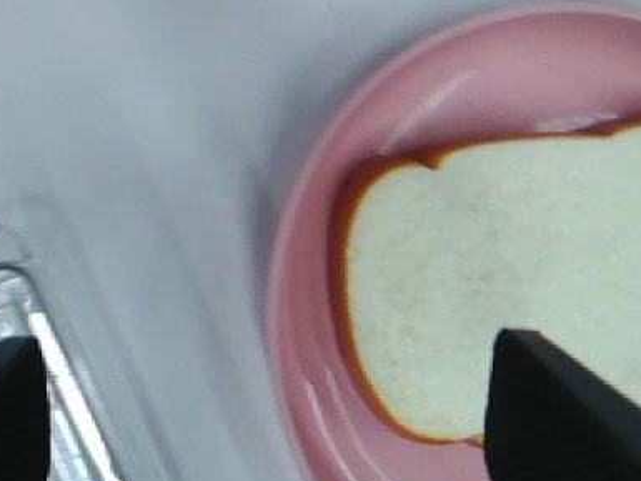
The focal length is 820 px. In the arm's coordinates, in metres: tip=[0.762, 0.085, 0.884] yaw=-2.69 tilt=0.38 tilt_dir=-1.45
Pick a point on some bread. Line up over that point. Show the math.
Bread: pixel (576, 237)
Going straight down, the gripper lands at: (194, 262)
Error right in the picture ≈ 0.123 m
Error up in the picture ≈ 0.013 m
Picture right, in the arm's axes = (cos(yaw), sin(yaw)) = (cos(-2.69), sin(-2.69)) = (-0.900, -0.436)
Picture up, in the arm's axes = (-sin(yaw), cos(yaw)) = (0.436, -0.900)
Move = error right · picture right + error up · picture up = 0.123 · (-0.900, -0.436) + 0.013 · (0.436, -0.900) = (-0.105, -0.065) m
Goal = tip + move = (0.762, 0.085) + (-0.105, -0.065) = (0.657, 0.020) m
Length of the move = √((-0.105)² + (-0.065)²) = 0.123 m
Lined up to begin with (within 0.02 m)? 0.123 ≥ 0.02, so no
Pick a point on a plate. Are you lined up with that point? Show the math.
Plate: pixel (561, 65)
Going straight down, the gripper lands at: (194, 262)
Error right in the picture ≈ 0.124 m
Error up in the picture ≈ 0.070 m
Picture right, in the arm's axes = (cos(yaw), sin(yaw)) = (cos(-2.69), sin(-2.69)) = (-0.900, -0.436)
Picture up, in the arm's axes = (-sin(yaw), cos(yaw)) = (0.436, -0.900)
Move = error right · picture right + error up · picture up = 0.124 · (-0.900, -0.436) + 0.070 · (0.436, -0.900) = (-0.081, -0.117) m
Goal = tip + move = (0.762, 0.085) + (-0.081, -0.117) = (0.681, -0.032) m
Length of the move = √((-0.081)² + (-0.117)²) = 0.142 m
Lined up (within 0.02 m)? 0.142 ≥ 0.02, so no
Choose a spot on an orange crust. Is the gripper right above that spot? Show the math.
Orange crust: pixel (428, 157)
Going straight down, the gripper lands at: (194, 262)
Error right in the picture ≈ 0.075 m
Error up in the picture ≈ 0.037 m
Picture right, in the arm's axes = (cos(yaw), sin(yaw)) = (cos(-2.69), sin(-2.69)) = (-0.900, -0.436)
Picture up, in the arm's axes = (-sin(yaw), cos(yaw)) = (0.436, -0.900)
Move = error right · picture right + error up · picture up = 0.075 · (-0.900, -0.436) + 0.037 · (0.436, -0.900) = (-0.051, -0.066) m
Goal = tip + move = (0.762, 0.085) + (-0.051, -0.066) = (0.711, 0.019) m
Length of the move = √((-0.051)² + (-0.066)²) = 0.083 m
Lined up (within 0.02 m)? 0.083 ≥ 0.02, so no
